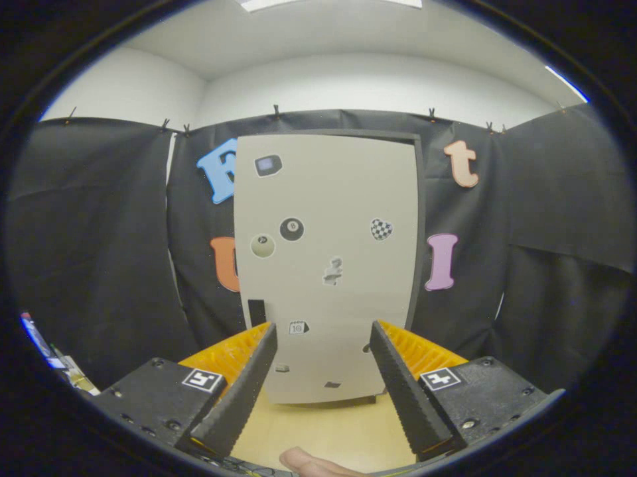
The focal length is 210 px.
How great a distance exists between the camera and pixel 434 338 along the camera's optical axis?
90.6 centimetres

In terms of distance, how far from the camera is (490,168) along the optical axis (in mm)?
782

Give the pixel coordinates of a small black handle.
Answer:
(257, 311)

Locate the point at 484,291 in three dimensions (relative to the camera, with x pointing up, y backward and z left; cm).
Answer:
(-31.6, -84.0, -87.8)

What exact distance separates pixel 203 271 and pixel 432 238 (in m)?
1.148

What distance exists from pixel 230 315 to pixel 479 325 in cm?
138.9

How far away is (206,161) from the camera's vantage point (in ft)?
3.177

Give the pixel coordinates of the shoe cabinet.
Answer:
(328, 265)

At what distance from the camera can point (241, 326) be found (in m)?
0.990

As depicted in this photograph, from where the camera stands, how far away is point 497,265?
2.674 ft

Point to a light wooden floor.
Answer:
(324, 430)

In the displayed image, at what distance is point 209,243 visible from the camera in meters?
0.996

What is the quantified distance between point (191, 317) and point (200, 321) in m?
0.066

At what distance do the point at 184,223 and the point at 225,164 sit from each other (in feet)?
1.375

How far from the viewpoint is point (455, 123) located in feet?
2.651

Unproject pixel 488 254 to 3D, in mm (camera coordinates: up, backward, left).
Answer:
(-87, -830, -865)

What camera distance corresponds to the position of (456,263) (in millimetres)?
867
